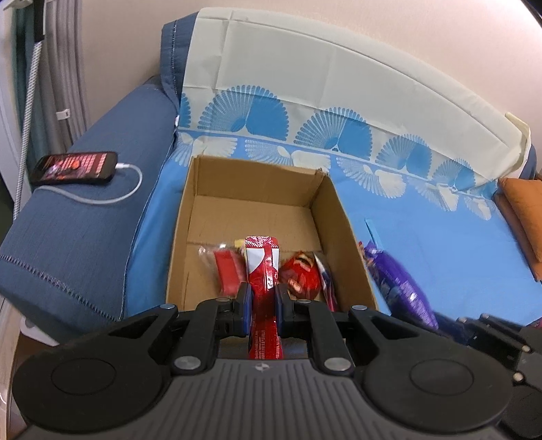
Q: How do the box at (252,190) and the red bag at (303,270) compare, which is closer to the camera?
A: The red bag.
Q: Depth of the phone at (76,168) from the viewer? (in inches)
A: Close to 12.6 inches.
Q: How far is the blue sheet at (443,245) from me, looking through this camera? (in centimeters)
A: Approximately 64.9 centimeters.
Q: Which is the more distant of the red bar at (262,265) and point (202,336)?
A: The red bar at (262,265), it's more distant.
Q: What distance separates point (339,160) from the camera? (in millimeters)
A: Estimated at 810 millimeters.
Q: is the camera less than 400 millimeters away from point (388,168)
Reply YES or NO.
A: NO
